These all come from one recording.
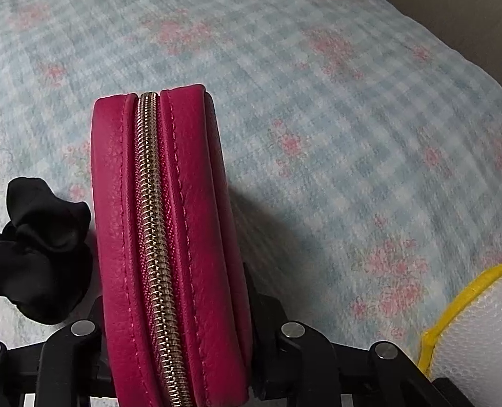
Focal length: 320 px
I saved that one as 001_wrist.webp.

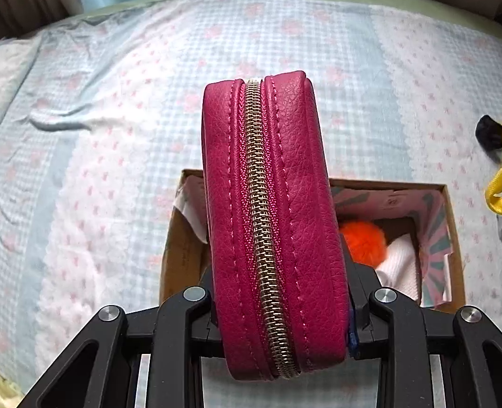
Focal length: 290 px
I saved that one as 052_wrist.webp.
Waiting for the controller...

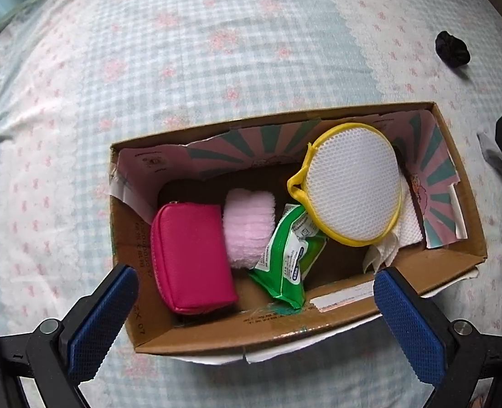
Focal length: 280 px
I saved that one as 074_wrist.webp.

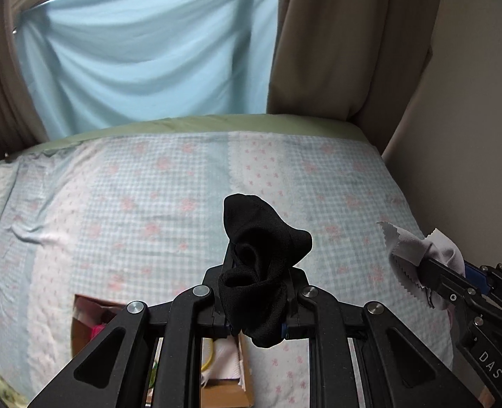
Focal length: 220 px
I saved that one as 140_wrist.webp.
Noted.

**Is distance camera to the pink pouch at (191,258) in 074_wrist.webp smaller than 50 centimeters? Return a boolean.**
true

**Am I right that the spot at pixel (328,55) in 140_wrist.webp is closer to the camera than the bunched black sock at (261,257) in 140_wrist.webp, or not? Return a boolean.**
false

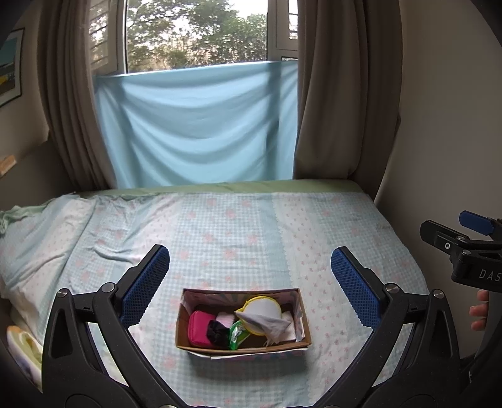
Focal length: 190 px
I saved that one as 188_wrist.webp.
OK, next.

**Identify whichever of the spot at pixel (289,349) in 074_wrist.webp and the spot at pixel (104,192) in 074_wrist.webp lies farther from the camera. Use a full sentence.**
Checking the spot at pixel (289,349) in 074_wrist.webp against the spot at pixel (104,192) in 074_wrist.webp, the farther from the camera turns out to be the spot at pixel (104,192) in 074_wrist.webp.

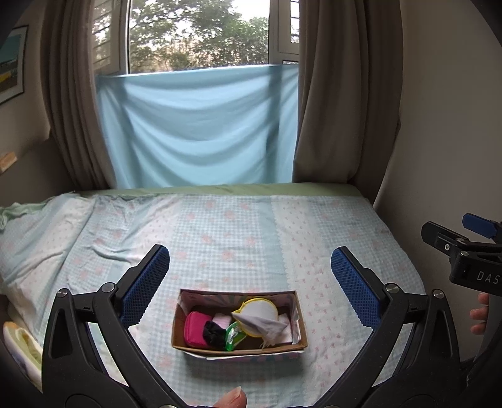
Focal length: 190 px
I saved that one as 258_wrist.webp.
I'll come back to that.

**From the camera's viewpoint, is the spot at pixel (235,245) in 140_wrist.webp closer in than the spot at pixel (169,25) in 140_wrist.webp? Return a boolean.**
true

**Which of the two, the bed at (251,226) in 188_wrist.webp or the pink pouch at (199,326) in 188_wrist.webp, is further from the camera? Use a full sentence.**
From the camera's viewpoint, the farther of the bed at (251,226) in 188_wrist.webp and the pink pouch at (199,326) in 188_wrist.webp is the bed.

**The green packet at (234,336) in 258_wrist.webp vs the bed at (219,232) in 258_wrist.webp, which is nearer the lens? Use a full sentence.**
From the camera's viewpoint, the closer of the green packet at (234,336) in 258_wrist.webp and the bed at (219,232) in 258_wrist.webp is the green packet.

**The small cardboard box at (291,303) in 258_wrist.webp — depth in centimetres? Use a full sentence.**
The depth of the small cardboard box at (291,303) in 258_wrist.webp is 46.9 centimeters.

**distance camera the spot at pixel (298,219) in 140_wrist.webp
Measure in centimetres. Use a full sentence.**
The distance between the lens and the spot at pixel (298,219) in 140_wrist.webp is 51.8 centimeters.

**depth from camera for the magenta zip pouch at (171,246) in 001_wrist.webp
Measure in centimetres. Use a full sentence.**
The magenta zip pouch at (171,246) in 001_wrist.webp sits 7.1 centimeters from the camera.

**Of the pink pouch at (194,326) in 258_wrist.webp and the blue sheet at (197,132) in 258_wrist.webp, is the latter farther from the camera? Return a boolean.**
true

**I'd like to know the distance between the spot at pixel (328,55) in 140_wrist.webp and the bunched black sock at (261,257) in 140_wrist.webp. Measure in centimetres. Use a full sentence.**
The segment joining the spot at pixel (328,55) in 140_wrist.webp and the bunched black sock at (261,257) in 140_wrist.webp has a length of 73.2 centimeters.

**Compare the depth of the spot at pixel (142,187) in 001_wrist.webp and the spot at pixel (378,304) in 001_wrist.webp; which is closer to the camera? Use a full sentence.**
Between the spot at pixel (142,187) in 001_wrist.webp and the spot at pixel (378,304) in 001_wrist.webp, the one more in the foreground is the spot at pixel (142,187) in 001_wrist.webp.

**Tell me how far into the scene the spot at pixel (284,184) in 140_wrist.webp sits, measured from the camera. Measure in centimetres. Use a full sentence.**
The photo places the spot at pixel (284,184) in 140_wrist.webp at a depth of 57.5 centimeters.

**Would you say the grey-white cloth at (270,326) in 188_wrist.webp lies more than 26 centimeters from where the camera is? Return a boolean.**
true

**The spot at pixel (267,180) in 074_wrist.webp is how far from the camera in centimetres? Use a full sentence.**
The spot at pixel (267,180) in 074_wrist.webp lies at roughly 30.7 centimeters from the camera.

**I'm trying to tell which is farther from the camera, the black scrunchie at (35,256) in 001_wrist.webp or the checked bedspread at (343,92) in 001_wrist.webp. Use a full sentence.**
Of the black scrunchie at (35,256) in 001_wrist.webp and the checked bedspread at (343,92) in 001_wrist.webp, the one with the larger depth is the checked bedspread.

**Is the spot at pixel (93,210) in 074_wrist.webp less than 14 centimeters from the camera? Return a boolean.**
false

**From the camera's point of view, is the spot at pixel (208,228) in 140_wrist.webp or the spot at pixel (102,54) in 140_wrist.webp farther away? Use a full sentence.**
Given the spot at pixel (102,54) in 140_wrist.webp and the spot at pixel (208,228) in 140_wrist.webp, the farther one from the lens is the spot at pixel (102,54) in 140_wrist.webp.

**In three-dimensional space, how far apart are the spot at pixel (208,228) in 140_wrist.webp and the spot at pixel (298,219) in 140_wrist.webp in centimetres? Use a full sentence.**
The distance of the spot at pixel (208,228) in 140_wrist.webp from the spot at pixel (298,219) in 140_wrist.webp is about 21.8 centimeters.

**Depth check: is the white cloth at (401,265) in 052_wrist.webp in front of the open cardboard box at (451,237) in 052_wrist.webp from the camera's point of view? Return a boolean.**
false

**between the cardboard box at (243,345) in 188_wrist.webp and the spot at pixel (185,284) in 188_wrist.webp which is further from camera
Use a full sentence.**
Checking the cardboard box at (243,345) in 188_wrist.webp against the spot at pixel (185,284) in 188_wrist.webp, the farther from the camera turns out to be the spot at pixel (185,284) in 188_wrist.webp.

